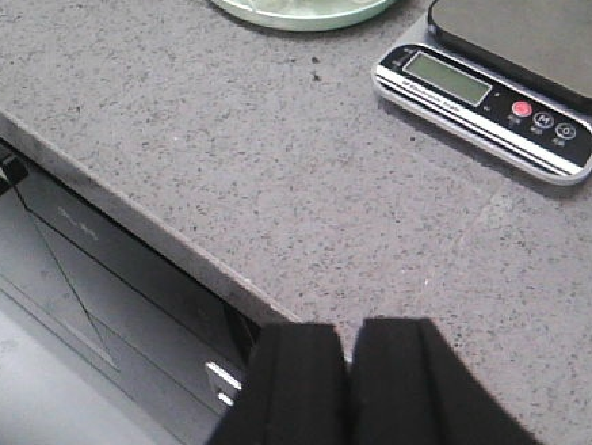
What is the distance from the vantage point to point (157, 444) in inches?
45.37

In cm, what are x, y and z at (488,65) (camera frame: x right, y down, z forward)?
(12.2, -10.0, 41.6)

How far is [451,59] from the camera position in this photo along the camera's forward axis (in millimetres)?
424

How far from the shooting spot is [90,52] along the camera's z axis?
457 mm

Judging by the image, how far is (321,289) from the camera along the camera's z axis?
1.168 feet

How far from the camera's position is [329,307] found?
0.350 meters

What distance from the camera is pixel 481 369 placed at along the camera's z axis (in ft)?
1.084

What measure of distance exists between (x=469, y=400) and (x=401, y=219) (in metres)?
0.297

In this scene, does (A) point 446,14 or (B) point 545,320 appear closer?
(B) point 545,320

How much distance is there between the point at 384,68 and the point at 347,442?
36.1 cm

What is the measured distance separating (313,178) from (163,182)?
0.088 m

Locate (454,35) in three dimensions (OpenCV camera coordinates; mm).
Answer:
(101, -119, 418)

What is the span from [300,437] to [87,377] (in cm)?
122.0

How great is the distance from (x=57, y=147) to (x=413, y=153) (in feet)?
0.708

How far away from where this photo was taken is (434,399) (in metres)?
0.090

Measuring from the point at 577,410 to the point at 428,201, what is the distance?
136mm

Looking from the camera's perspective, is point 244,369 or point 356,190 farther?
point 244,369

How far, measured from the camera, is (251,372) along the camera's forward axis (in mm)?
97

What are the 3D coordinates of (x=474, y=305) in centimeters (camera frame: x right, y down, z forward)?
(9.4, 4.4, 35.0)

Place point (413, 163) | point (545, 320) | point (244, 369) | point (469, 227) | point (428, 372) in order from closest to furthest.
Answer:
1. point (428, 372)
2. point (545, 320)
3. point (469, 227)
4. point (413, 163)
5. point (244, 369)

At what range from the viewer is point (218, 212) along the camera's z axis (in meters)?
0.384

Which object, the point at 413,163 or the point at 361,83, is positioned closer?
the point at 413,163

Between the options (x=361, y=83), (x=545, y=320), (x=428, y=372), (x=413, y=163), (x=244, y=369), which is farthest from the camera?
(x=244, y=369)
